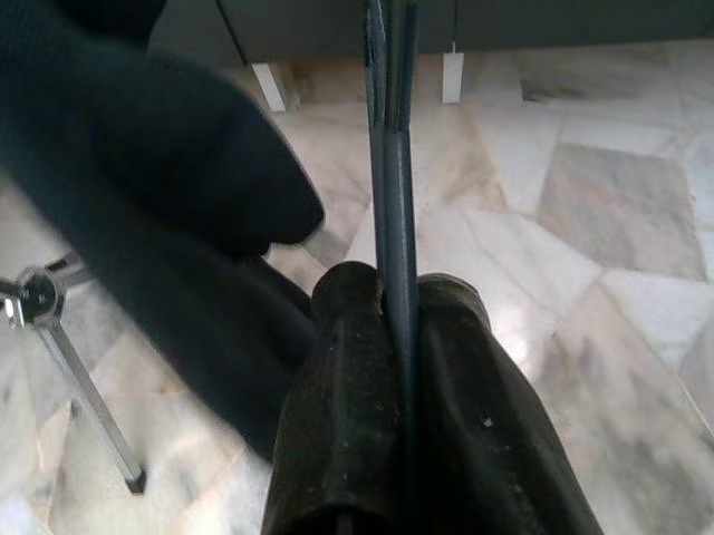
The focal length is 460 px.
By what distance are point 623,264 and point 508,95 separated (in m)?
0.441

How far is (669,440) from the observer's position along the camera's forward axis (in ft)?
2.189

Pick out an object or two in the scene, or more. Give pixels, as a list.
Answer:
- thin hanger [391, 167]

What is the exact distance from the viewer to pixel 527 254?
0.831 meters

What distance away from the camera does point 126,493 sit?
0.761 meters

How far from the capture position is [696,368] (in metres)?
0.703

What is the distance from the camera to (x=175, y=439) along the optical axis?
0.786 meters

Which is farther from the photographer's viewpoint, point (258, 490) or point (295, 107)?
point (295, 107)

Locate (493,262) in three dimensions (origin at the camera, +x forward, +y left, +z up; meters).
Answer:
(0.835, -0.245, 0.008)

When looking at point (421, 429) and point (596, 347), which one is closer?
point (421, 429)

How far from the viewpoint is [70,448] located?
0.807 meters

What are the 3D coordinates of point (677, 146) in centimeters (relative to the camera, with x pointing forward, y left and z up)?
(87.6, -61.7, 23.5)

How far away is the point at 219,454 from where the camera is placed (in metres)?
0.763

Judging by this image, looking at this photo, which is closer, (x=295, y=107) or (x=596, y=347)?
(x=596, y=347)

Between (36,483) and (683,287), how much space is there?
45.89 inches

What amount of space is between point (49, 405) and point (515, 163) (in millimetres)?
1017

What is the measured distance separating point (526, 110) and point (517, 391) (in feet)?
3.355

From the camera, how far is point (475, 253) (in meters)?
0.848
